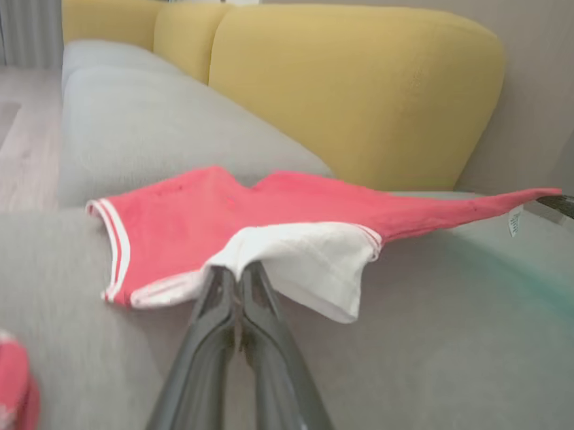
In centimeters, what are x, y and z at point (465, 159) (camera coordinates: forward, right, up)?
(87.5, 42.5, 13.2)

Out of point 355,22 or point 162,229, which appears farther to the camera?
point 355,22

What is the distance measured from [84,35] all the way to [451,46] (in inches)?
97.40

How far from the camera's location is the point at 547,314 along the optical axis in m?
0.355

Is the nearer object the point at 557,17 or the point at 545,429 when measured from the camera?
the point at 545,429

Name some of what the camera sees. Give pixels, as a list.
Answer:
- red garment [222,213]

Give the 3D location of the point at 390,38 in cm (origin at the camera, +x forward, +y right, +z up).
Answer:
(72.2, 20.5, 35.5)

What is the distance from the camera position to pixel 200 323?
75 mm

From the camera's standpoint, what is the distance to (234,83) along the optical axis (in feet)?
4.236

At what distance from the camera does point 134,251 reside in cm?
26.4

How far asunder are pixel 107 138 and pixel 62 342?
1.650 feet

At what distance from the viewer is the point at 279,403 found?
0.194 feet

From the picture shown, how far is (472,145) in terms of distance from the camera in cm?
85.6

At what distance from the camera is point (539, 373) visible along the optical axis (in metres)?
0.277

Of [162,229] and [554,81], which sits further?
[554,81]

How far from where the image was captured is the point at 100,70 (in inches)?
44.82

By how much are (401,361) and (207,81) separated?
1571mm

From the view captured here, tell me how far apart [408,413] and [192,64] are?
1784mm
